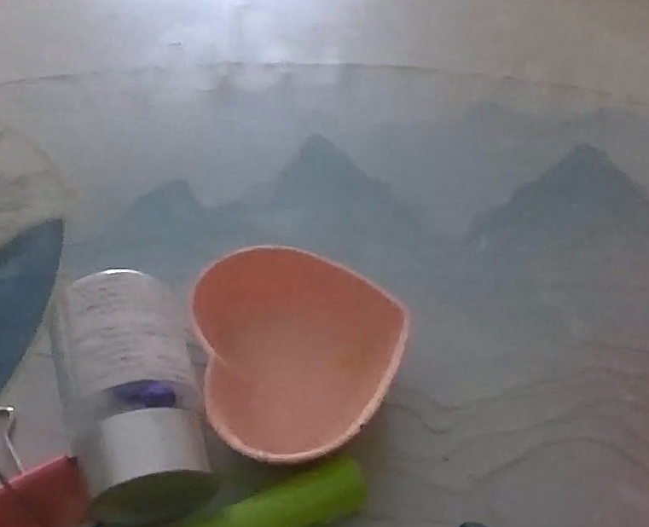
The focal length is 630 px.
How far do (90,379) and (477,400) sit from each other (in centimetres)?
11.7

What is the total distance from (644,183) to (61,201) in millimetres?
259

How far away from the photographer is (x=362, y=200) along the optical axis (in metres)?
0.25

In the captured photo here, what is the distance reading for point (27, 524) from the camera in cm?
14.8

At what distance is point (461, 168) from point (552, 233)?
0.157 ft

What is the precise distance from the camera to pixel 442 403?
19.5 cm

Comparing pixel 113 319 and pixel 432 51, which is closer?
pixel 113 319

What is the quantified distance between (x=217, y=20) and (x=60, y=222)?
0.17 meters

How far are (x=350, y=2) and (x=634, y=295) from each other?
0.24 metres

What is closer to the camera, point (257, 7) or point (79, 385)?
point (79, 385)

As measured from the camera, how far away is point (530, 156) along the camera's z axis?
10.98 inches

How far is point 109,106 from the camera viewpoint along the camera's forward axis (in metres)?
0.29

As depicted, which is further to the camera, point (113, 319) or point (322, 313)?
point (322, 313)

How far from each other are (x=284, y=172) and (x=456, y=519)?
15.3 centimetres

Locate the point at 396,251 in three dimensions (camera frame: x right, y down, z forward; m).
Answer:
(0.027, -0.005, 0.236)

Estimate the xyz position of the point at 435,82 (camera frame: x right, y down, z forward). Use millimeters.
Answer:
(56, -93, 313)

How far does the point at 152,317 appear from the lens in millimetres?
170

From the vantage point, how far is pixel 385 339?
187 mm

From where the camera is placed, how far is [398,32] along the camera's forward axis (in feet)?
1.13

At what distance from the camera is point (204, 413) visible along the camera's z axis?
0.557ft

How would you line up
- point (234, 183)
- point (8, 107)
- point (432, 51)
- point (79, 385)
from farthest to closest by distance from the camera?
point (432, 51) > point (8, 107) > point (234, 183) > point (79, 385)

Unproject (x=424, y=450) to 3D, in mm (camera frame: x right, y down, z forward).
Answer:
(30, 55, 185)

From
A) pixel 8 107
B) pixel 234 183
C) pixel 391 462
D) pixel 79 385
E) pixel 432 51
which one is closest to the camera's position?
pixel 79 385
